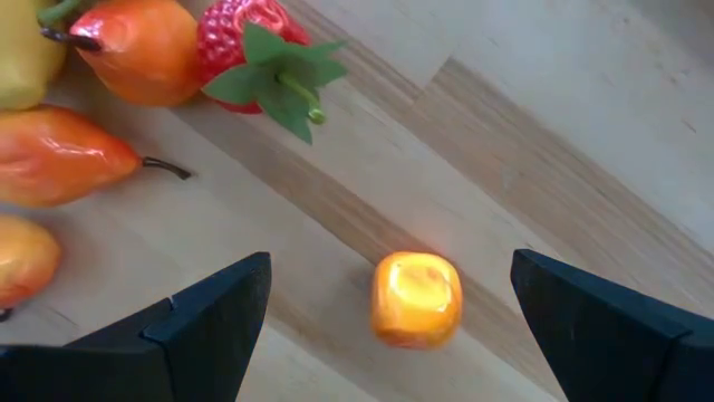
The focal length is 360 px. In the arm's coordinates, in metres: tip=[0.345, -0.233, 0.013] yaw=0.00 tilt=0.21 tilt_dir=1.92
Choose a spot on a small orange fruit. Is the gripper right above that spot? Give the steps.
Small orange fruit: at (416, 298)
Spot straight below the gripper: (398, 260)
Error right in the image: about 0.005 m
Error up in the image: about -0.009 m
Image right, in the arm's axes = (cos(yaw), sin(yaw)) = (cos(0.00), sin(0.00)) = (1.000, 0.000)
Image up, in the arm's axes = (-sin(yaw), cos(yaw)) = (0.000, 1.000)
Move = error right * image right + error up * image up = 0.005 * (1.000, 0.000) + (-0.009) * (0.000, 1.000) = (0.005, -0.009) m
New position = tip + move = (0.345, -0.233) + (0.005, -0.009) = (0.350, -0.242) m
Distance to move = sqrt(0.005^2 + (-0.009)^2) = 0.010 m
Lined up (within 0.02 m)? 0.010 < 0.02, so yes
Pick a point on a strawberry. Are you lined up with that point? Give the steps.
Strawberry: at (251, 40)
Spot straight below the gripper: (398, 260)
Error right in the image: about -0.035 m
Error up in the image: about 0.059 m
Image right, in the arm's axes = (cos(yaw), sin(yaw)) = (cos(0.00), sin(0.00)) = (1.000, 0.000)
Image up, in the arm's axes = (-sin(yaw), cos(yaw)) = (0.000, 1.000)
Move = error right * image right + error up * image up = -0.035 * (1.000, 0.000) + 0.059 * (0.000, 1.000) = (-0.035, 0.059) m
New position = tip + move = (0.345, -0.233) + (-0.035, 0.059) = (0.310, -0.174) m
Distance to move = sqrt((-0.035)^2 + 0.059^2) = 0.069 m
Lined up (within 0.02 m)? 0.069 >= 0.02, so no
